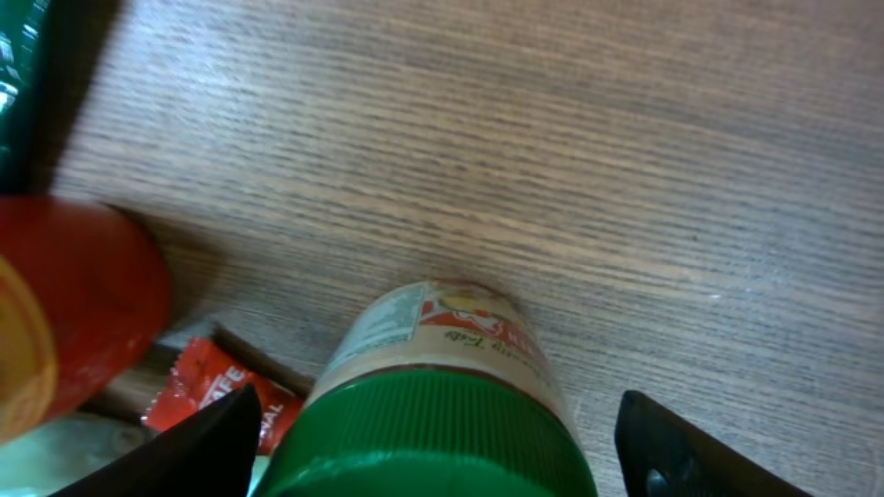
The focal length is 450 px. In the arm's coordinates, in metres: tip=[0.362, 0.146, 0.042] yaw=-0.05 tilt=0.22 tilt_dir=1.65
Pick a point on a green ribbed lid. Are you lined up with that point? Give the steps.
Green ribbed lid: at (430, 442)
Spot straight below the gripper: (443, 322)
Gap right in the picture ≈ 0.000 m
Gap up in the picture ≈ 0.014 m, ignoring height (the point only appears below the landing spot because of the viewpoint)
Picture right, in the arm's axes = (cos(yaw), sin(yaw)) = (cos(-0.05), sin(-0.05)) = (0.999, -0.050)
Picture up, in the arm's axes = (-sin(yaw), cos(yaw)) = (0.050, 0.999)
Move = gap right × picture right + gap up × picture up = 0.000 × (0.999, -0.050) + 0.014 × (0.050, 0.999) = (0.001, 0.014) m
New position = tip + move = (0.362, 0.146) + (0.001, 0.014) = (0.363, 0.160) m
Length of the move = √(0.001² + 0.014²) = 0.014 m
Lined up (within 0.02 m)? 0.014 < 0.02, so yes
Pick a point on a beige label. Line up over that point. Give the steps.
Beige label: at (442, 332)
Spot straight below the gripper: (443, 322)
Gap right in the picture ≈ 0.001 m
Gap up in the picture ≈ 0.016 m, ignoring height (the point only appears below the landing spot because of the viewpoint)
Picture right, in the arm's axes = (cos(yaw), sin(yaw)) = (cos(-0.05), sin(-0.05)) = (0.999, -0.050)
Picture up, in the arm's axes = (-sin(yaw), cos(yaw)) = (0.050, 0.999)
Move = gap right × picture right + gap up × picture up = 0.001 × (0.999, -0.050) + 0.016 × (0.050, 0.999) = (0.002, 0.016) m
New position = tip + move = (0.362, 0.146) + (0.002, 0.016) = (0.364, 0.162) m
Length of the move = √(0.002² + 0.016²) = 0.016 m
Lined up before moving (within 0.02 m)? 0.016 < 0.02, so yes
